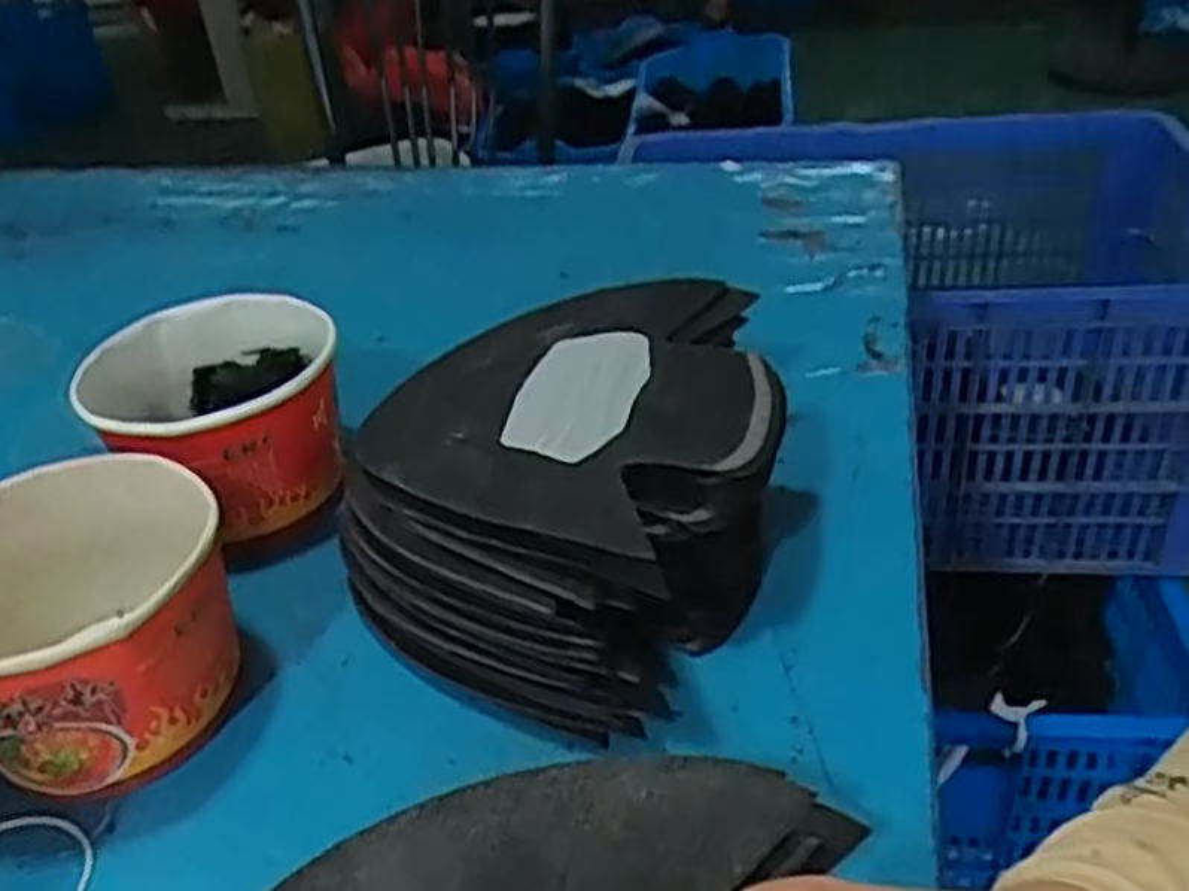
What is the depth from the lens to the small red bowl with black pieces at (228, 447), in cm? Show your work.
Edge pixels: (69, 403), (337, 403)
True span across the view ≈ 13.2 cm
Span in pixels = 337 - 69 = 268 px
Focal length ≈ 1050 px
Distance = focal length × true span / span in pixels = 1050 × 13.2 / 268 = 51.7 cm
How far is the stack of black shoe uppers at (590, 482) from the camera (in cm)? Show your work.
Edge pixels: (599, 289), (599, 743)
True span across the view ≈ 19.9 cm
Span in pixels = 743 - 289 = 454 px
Distance = focal length × true span / span in pixels = 1050 × 19.9 / 454 = 46.0 cm
